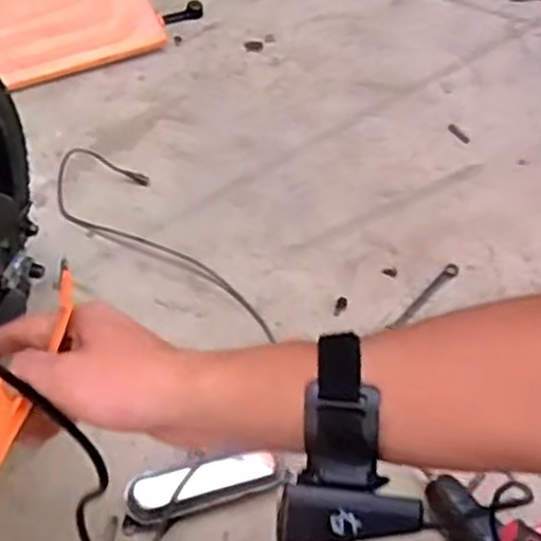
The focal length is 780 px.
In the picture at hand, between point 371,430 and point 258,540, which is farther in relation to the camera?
point 258,540

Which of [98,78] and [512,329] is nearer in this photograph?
[512,329]

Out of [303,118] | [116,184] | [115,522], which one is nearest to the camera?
[115,522]

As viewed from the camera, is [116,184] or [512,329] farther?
[116,184]

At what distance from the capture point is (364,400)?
1.258 ft

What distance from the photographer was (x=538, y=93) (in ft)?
3.943

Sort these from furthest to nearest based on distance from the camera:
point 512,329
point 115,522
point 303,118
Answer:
point 303,118, point 115,522, point 512,329

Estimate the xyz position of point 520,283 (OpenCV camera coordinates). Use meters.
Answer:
(0.296, 0.013, 0.962)

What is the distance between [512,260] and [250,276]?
32.4cm

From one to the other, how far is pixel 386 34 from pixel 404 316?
561 mm

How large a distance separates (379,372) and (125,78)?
0.906 metres

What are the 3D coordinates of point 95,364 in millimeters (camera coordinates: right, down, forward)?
(-90, 48, 401)

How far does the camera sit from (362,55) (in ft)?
4.027

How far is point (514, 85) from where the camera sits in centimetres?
121.0

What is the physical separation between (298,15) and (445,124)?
1.112ft

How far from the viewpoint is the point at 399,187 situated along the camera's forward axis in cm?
104.8

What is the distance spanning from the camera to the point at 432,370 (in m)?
0.380

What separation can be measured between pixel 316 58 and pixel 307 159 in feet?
0.763

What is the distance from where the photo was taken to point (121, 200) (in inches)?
39.50

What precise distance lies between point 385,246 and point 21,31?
0.649 metres

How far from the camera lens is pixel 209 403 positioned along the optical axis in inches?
15.31

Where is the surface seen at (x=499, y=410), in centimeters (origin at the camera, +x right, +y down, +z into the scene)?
(10.4, 6.3, 37.3)

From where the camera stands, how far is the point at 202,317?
899mm
